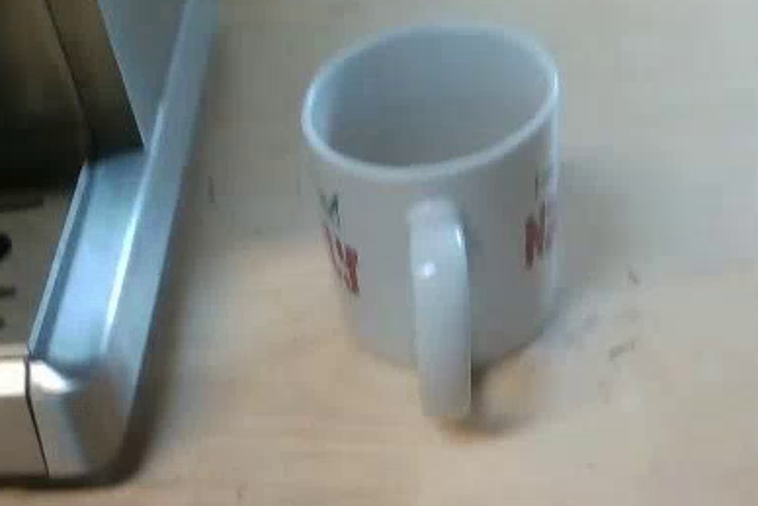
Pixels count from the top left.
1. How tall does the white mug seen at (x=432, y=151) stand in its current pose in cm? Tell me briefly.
Its top is 9.3 centimeters up.
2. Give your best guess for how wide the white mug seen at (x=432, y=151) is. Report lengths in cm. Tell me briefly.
Just about 7.6 centimeters.
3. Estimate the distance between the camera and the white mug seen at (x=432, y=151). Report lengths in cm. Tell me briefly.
It's about 44.6 centimeters away.
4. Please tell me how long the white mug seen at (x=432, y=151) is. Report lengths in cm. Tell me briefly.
Roughly 13.6 centimeters.
